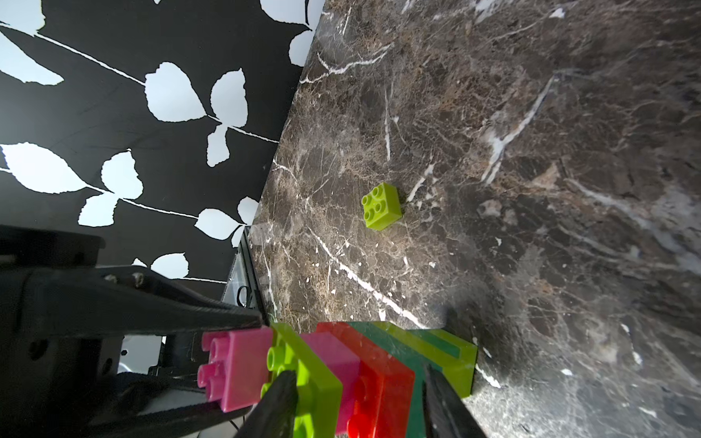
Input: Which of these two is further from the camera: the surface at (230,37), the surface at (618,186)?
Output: The surface at (230,37)
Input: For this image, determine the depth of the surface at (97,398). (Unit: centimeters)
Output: 12.9 cm
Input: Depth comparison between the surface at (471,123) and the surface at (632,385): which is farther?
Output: The surface at (471,123)
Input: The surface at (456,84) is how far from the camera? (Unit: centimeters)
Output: 22.6 cm
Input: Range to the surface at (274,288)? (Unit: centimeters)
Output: 46.3 cm
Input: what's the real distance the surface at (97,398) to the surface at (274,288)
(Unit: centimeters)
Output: 33.6 cm
